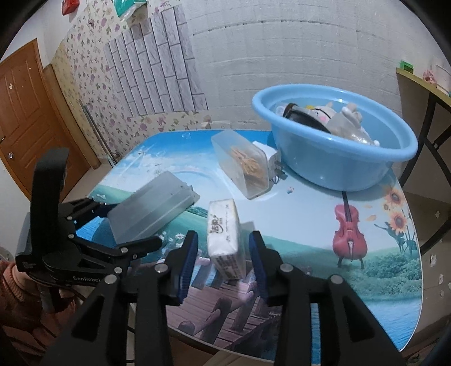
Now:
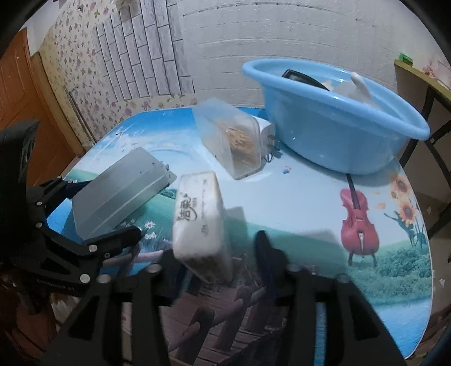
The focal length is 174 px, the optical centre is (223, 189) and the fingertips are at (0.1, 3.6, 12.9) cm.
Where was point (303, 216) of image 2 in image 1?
[302, 228]
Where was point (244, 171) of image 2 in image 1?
[255, 192]
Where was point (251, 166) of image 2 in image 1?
[261, 188]
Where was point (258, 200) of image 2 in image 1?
[266, 215]
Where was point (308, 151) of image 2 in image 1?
[309, 174]
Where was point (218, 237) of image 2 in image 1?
[237, 244]
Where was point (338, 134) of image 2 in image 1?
[331, 162]
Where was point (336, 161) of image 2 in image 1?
[333, 182]
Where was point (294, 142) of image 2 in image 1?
[297, 166]
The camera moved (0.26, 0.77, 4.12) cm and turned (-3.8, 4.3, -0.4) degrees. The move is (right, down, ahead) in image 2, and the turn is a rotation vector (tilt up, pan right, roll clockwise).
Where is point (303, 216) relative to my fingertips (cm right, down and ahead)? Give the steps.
Same point in image 1: (302, 228)
Lens distortion: small
With the camera's turn undone = (302, 228) rotated by (3.8, -4.3, 0.4) degrees = (286, 216)
Shift in x = 286 − 303 = -17 px
Pixels from centre = 286 − 223 = 63 px
Depth = (focal length × move right − pixels from centre × move ahead) / shift = (174 × 0.26 − 63 × 4.12) / (-17) = (45.24 − 259.56) / (-17) = -214.32 / (-17) = 12.6 cm
Right of the camera ≈ 6.3 cm
Down from the camera ≈ 2.1 cm
Offset = (right, down, depth) − fingertips = (6.3, 2.1, 12.6) − (0.1, 3.6, 12.9) = (6.2, -1.5, -0.3) cm
Between the fingers? no
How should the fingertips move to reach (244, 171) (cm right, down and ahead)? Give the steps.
Same point in image 1: (255, 192)
Lens distortion: small
With the camera's turn undone = (255, 192) rotated by (3.8, -4.3, 0.4) degrees = (242, 181)
Shift in y = 181 − 171 = 10 px
Pixels from centre = 181 − 189 = -8 px
Depth = (focal length × move down − pixels from centre × move ahead) / shift = (174 × 0.77 − (-8) × 4.12) / 10 = (133.98 − (-32.96)) / 10 = 166.94 / 10 = 16.7 cm
Right of the camera = (x − centre x) × depth / focal length = (244 − 223) × 16.7 / 174 = 2.0 cm
Down from the camera = (y − centre y) × depth / focal length = (171 − 189) × 16.7 / 174 = -1.7 cm
Offset = (right, down, depth) − fingertips = (2.0, -1.7, 16.7) − (0.1, 3.6, 12.9) = (1.9, -5.3, 3.8) cm
Between the fingers? no
